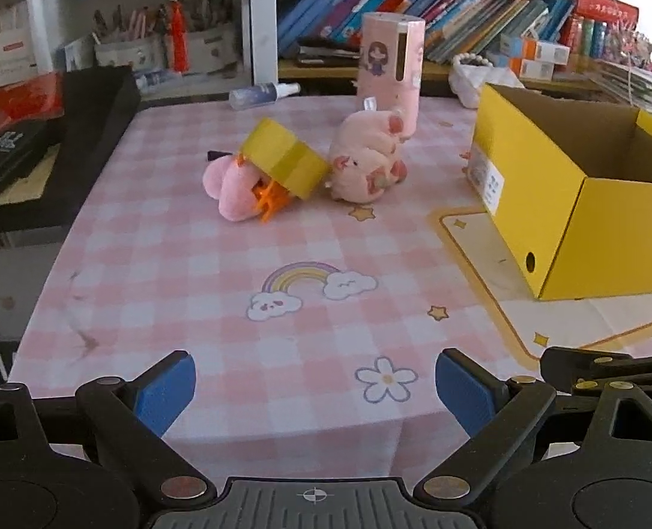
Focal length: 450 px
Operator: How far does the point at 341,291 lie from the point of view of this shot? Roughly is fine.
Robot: 351 mm.
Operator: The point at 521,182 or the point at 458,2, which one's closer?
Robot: The point at 521,182.
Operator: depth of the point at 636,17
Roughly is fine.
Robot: 773 mm.
